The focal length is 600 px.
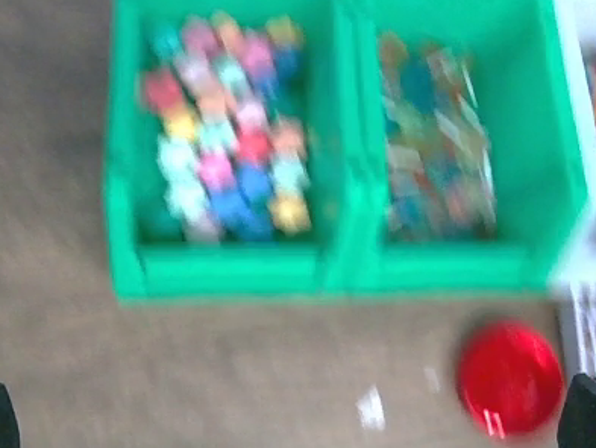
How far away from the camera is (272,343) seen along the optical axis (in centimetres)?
34.0

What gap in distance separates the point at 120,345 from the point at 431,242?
188 mm

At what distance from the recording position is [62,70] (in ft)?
1.142

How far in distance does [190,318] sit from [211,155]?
9.3 cm

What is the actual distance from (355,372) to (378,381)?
0.57 inches

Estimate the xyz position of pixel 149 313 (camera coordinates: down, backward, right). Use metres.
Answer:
(0.049, -0.330, -0.083)

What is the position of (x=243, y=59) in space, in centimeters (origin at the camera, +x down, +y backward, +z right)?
(-9.8, -35.1, -3.3)

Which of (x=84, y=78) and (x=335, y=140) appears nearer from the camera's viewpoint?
(x=335, y=140)

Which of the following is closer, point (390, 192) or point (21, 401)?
point (21, 401)

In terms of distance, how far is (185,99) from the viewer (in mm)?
351

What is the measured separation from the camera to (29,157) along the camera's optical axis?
1.095ft

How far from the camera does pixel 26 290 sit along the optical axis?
319 mm

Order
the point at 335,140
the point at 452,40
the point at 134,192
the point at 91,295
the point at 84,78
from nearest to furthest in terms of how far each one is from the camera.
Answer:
the point at 134,192 → the point at 335,140 → the point at 91,295 → the point at 84,78 → the point at 452,40

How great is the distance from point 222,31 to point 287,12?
4.1 centimetres

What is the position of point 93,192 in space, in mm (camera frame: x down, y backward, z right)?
(-18, -337, -118)

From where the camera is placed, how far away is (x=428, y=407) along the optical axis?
0.352 meters

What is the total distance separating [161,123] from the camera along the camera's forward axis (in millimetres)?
344

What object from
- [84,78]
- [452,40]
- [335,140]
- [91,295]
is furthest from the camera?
[452,40]

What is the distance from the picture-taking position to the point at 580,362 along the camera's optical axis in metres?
0.367

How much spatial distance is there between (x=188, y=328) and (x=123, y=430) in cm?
6.2

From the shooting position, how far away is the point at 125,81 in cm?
27.3

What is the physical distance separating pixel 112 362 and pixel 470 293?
0.707ft
